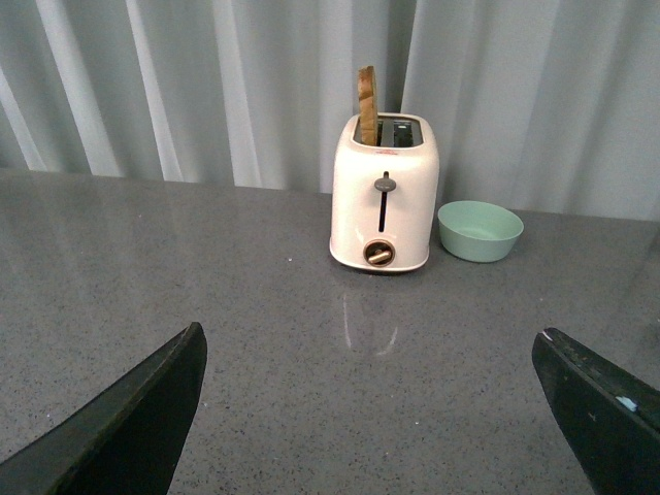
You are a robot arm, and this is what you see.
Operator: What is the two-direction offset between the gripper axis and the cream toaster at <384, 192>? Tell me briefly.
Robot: Go 0.054 m to the right and 0.105 m down.
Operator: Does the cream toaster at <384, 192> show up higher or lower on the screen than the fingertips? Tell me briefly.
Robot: The cream toaster at <384, 192> is higher in the photo.
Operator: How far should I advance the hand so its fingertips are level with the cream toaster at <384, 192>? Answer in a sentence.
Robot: In the gripper's forward direction, the gap from the tips to the cream toaster at <384, 192> measures 0.362 m.
